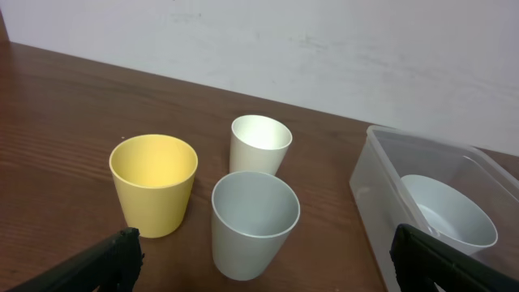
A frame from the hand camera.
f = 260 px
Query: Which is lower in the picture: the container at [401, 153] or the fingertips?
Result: The fingertips
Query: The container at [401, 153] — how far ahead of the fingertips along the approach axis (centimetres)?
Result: 26.9 centimetres
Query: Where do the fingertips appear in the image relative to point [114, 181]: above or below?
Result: Below
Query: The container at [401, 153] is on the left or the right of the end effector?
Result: Right
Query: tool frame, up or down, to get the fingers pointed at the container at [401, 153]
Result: Down
